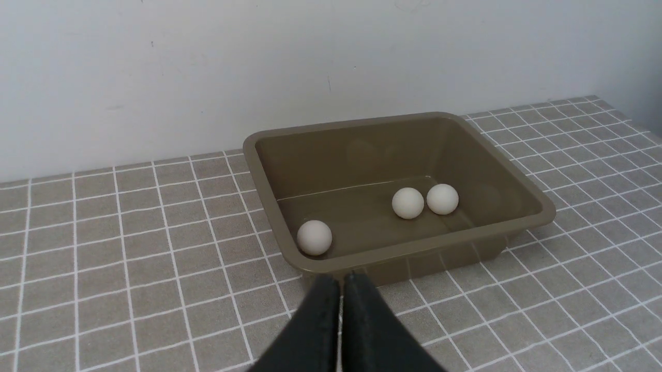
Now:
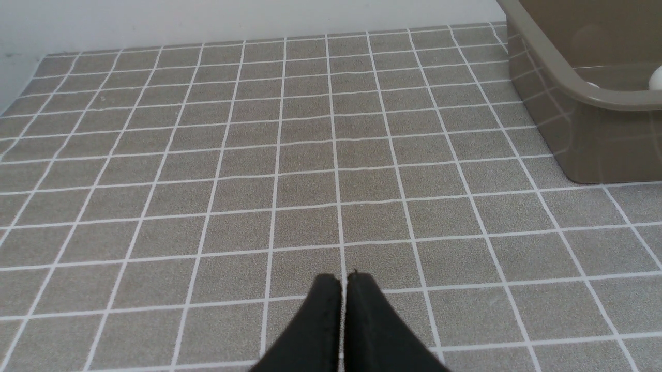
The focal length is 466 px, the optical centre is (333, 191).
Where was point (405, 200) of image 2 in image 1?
[192, 340]
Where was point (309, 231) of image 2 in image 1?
out of view
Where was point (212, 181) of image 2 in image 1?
[14, 352]
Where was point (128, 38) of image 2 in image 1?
out of view
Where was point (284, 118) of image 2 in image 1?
[79, 269]
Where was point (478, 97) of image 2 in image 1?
[248, 227]
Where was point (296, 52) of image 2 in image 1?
[85, 190]
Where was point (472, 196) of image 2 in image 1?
[243, 326]
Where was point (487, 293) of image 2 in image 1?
out of view
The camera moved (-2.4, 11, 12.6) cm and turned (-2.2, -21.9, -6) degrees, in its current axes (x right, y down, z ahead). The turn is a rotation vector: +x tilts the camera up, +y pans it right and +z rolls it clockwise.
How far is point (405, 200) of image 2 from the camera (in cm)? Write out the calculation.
Same point in image 1: (192, 340)
Lens distortion: small
With the camera's turn undone = (192, 340) rotated by (2.2, 21.9, 6) degrees = (362, 309)
Disparity in y = 309 - 200 = 109 px
Pixels from centre = 309 - 191 = 118 px
Depth = (focal length · move down - pixels from centre · move ahead) / disparity = (466 · 11 - 118 · 12.6) / 109 = (5126 - 1486.8) / 109 = 3639.2 / 109 = 33.4 cm
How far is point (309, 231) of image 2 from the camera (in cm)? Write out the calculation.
Same point in image 1: out of view, so can't triangulate
Depth ≈ 32.0 cm
